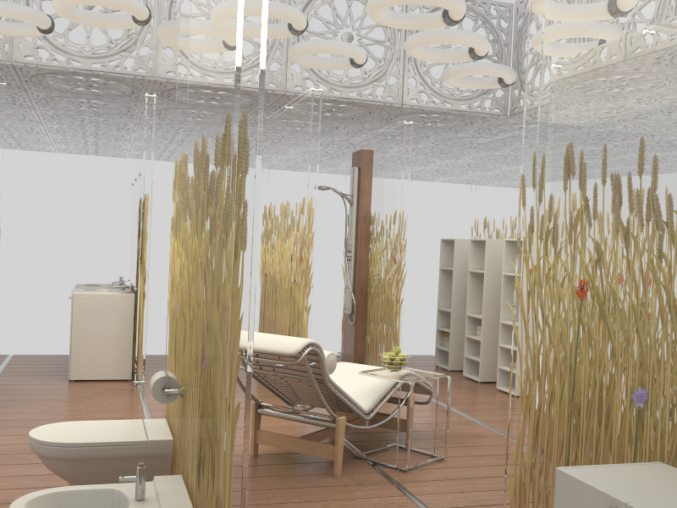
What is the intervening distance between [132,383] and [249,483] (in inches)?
118

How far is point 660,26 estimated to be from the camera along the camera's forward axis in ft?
7.55

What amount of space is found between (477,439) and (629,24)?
3.53 metres

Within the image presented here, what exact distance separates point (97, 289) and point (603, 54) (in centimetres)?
582

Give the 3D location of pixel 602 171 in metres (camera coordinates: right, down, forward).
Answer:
(0.89, -0.28, 2.53)

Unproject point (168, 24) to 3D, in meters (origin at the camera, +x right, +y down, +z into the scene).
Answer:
(-1.38, -1.87, 6.14)

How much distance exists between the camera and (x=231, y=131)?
218 cm

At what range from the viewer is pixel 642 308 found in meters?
2.32

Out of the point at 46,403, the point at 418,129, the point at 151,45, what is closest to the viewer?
the point at 46,403

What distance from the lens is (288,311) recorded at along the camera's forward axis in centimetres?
652

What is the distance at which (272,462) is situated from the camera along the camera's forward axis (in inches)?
178

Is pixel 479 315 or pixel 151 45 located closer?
pixel 151 45

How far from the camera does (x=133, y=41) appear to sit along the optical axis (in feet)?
22.7

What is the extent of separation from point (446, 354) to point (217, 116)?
664cm

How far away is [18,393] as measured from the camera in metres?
6.13

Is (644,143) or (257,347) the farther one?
(257,347)

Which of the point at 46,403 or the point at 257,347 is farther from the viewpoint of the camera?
the point at 46,403

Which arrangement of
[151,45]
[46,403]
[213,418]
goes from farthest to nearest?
[151,45] > [46,403] > [213,418]

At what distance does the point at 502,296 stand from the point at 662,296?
5.09 m

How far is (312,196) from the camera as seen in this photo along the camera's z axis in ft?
20.4

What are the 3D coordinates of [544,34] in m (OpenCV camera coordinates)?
(0.79, -0.84, 2.90)

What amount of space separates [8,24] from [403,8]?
3756 millimetres

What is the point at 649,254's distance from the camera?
7.54 ft
